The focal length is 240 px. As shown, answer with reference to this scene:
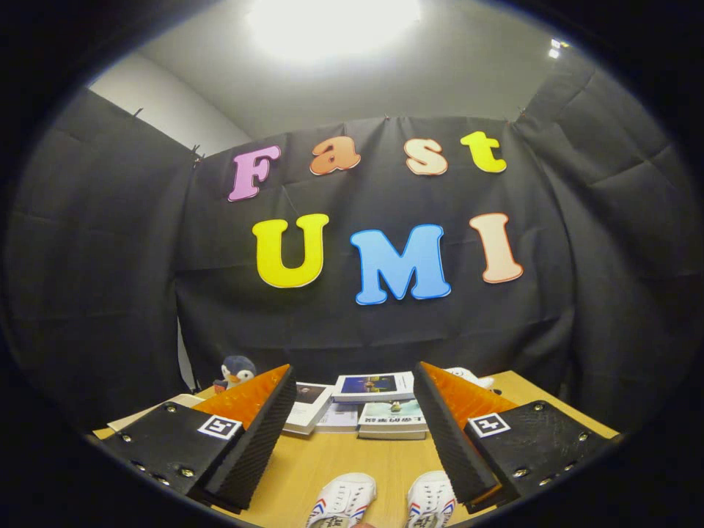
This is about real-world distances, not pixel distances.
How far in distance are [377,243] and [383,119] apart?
0.790 meters

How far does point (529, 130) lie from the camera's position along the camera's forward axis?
0.888 metres

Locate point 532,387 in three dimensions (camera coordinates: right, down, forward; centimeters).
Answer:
(57.2, 44.0, 49.7)

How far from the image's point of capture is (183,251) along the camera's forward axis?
1.025 metres

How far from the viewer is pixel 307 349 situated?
902 mm

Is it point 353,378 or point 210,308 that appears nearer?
point 353,378

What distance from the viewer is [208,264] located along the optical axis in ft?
3.302

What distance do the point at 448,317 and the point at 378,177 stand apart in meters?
0.723

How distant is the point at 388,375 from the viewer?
0.664 m

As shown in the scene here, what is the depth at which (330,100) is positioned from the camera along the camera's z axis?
179.6 centimetres

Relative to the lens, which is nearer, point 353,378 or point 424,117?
point 353,378

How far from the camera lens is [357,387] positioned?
23.51 inches

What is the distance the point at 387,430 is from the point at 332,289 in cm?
62.4

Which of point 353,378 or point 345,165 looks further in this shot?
point 345,165

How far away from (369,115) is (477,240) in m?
2.011

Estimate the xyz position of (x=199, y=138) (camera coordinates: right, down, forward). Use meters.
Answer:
(-1.322, -1.258, 1.493)

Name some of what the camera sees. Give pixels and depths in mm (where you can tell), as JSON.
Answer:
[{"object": "wooden table", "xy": [349, 458]}, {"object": "pale flat board", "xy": [184, 400]}, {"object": "small penguin plush", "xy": [237, 371], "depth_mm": 556}]

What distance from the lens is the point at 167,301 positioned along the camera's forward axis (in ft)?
3.006
